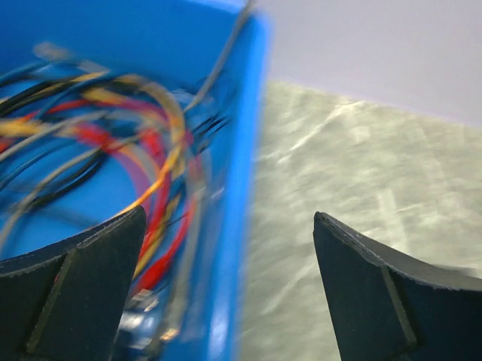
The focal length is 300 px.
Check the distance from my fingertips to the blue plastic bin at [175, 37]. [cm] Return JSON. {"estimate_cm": 27.3}
